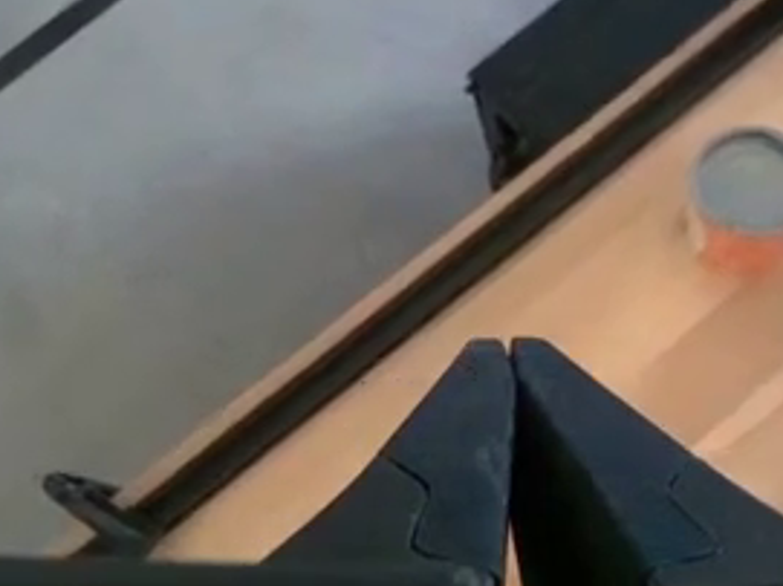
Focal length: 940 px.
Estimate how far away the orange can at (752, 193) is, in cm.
51.6
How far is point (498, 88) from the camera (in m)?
1.011
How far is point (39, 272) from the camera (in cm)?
162.1
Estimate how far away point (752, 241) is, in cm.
49.0
